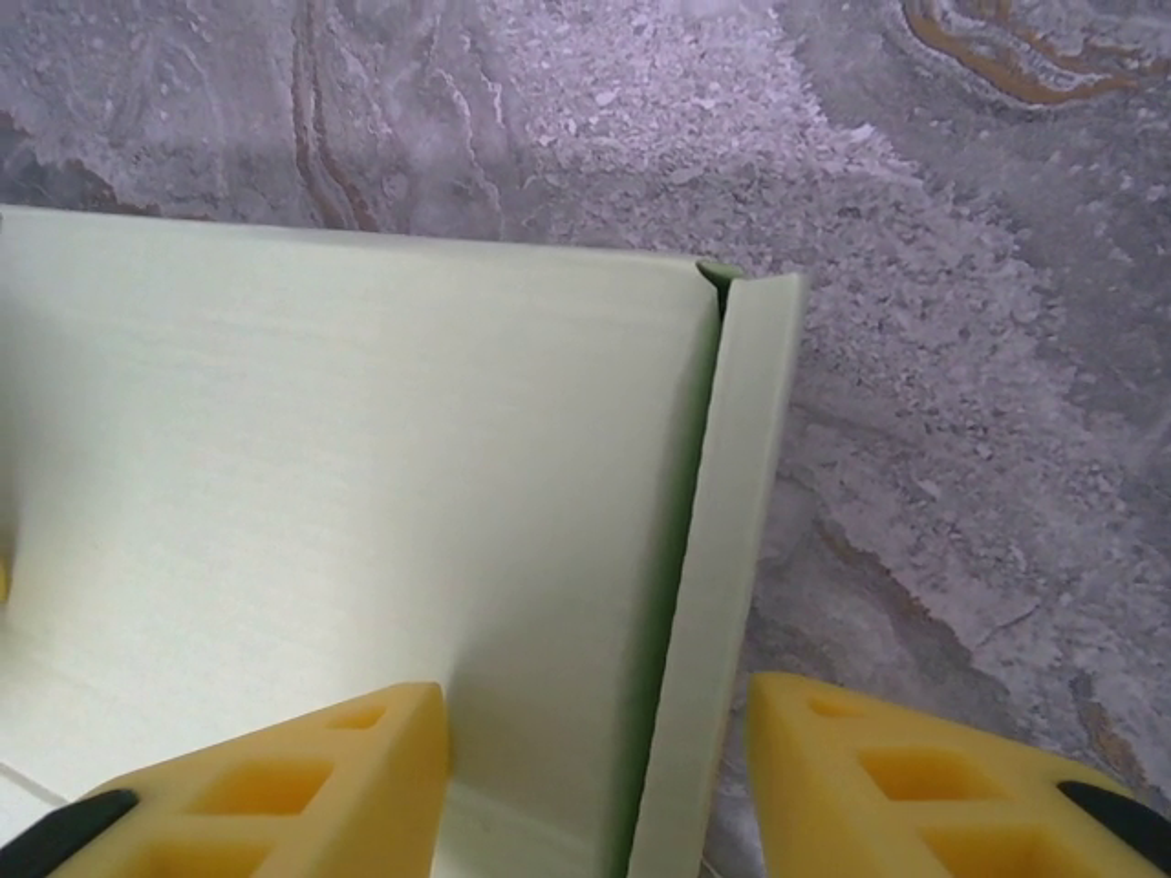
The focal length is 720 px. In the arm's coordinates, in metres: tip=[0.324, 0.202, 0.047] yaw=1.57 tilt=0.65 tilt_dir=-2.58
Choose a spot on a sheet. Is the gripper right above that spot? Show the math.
Sheet: pixel (330, 476)
Spot straight below the gripper: (596, 710)
Offset right in the picture ≈ -0.036 m
Offset up in the picture ≈ 0.031 m
Picture right, in the arm's axes = (cos(yaw), sin(yaw)) = (cos(1.57), sin(1.57)) = (0.001, 1.000)
Picture up, in the arm's axes = (-sin(yaw), cos(yaw)) = (-1.000, 0.001)
Move = offset right × picture right + offset up × picture up = -0.036 × (0.001, 1.000) + 0.031 × (-1.000, 0.001) = (-0.031, -0.036) m
New position = tip + move = (0.324, 0.202) + (-0.031, -0.036) = (0.293, 0.166) m
Distance to move = √((-0.031)² + (-0.036)²) = 0.048 m
Lined up (within 0.02 m)? 0.048 ≥ 0.02, so no
